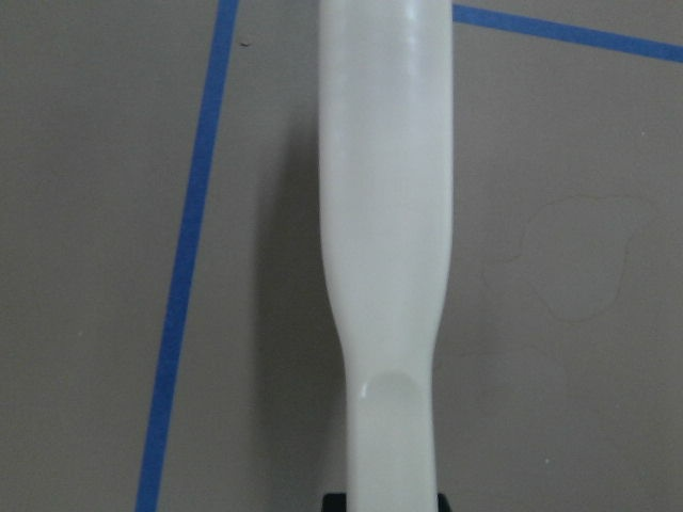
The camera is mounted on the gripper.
**Give me the range from the camera to pixel (280, 238). Answer in mm.**
254

**What's the camera depth reading for pixel (146, 288)? Answer in mm.**
245

**How far into the scene is pixel (61, 451), counting from the camera? Answer in mm.**
235

**How far does the camera sit from pixel (17, 334)? Answer in mm.**
237

**i need the depth for pixel (598, 22)
Answer in mm.**
282

**Pixel (584, 200) — depth? Answer in mm.**
273

